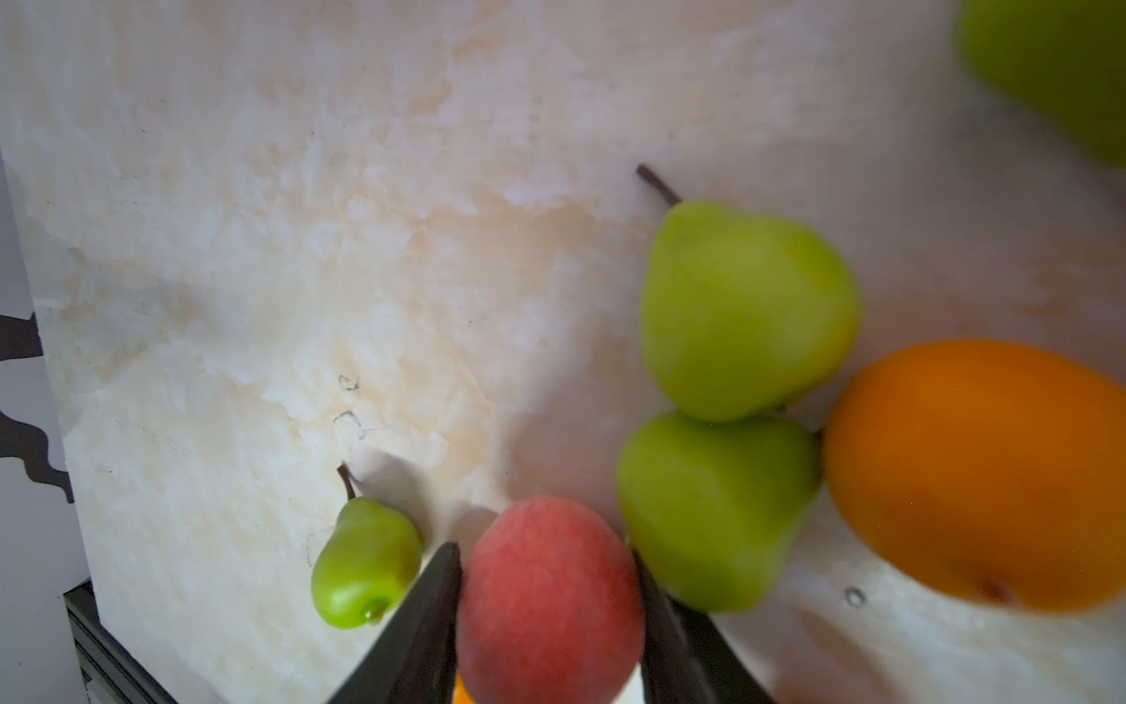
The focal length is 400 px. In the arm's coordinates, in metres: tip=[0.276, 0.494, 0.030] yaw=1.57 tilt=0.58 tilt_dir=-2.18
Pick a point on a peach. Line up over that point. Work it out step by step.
Peach: at (549, 602)
Spot straight below the gripper: (544, 560)
Gap right in the image ≈ 0.010 m
Gap up in the image ≈ 0.007 m (measured parallel to the ground, though from here the point appears below the landing spot)
Image right, in the arm's axes = (cos(yaw), sin(yaw)) = (cos(1.57), sin(1.57)) = (0.001, 1.000)
Image up, in the arm's axes = (-sin(yaw), cos(yaw)) = (-1.000, 0.001)
Move = gap right × image right + gap up × image up = 0.010 × (0.001, 1.000) + 0.007 × (-1.000, 0.001) = (-0.007, 0.010) m
Target = tip + move = (0.276, 0.494) + (-0.007, 0.010) = (0.269, 0.504) m
Length of the move = √((-0.007)² + 0.010²) = 0.012 m
Lined up to begin with (within 0.02 m)? 0.012 < 0.02, so yes
